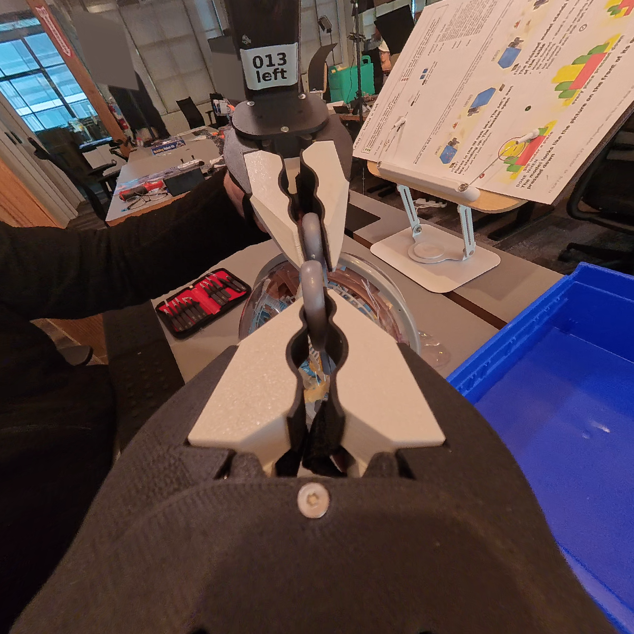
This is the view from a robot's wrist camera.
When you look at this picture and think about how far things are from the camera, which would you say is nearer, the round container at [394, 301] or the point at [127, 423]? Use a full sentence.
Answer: From the camera's viewpoint, the closer of the round container at [394, 301] and the point at [127, 423] is the round container at [394, 301].
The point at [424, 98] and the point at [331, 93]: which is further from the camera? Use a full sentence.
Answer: When the point at [424, 98] and the point at [331, 93] are compared by camera distance, the farther is the point at [331, 93].
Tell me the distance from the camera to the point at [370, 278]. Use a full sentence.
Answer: From the lens, the point at [370, 278] is about 21.1 cm away.
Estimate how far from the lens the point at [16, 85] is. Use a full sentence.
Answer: From the lens, the point at [16, 85] is about 420.5 cm away.
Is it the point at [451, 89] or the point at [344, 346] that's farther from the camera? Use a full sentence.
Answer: In terms of distance to the camera, between the point at [451, 89] and the point at [344, 346] the larger belongs to the point at [451, 89].
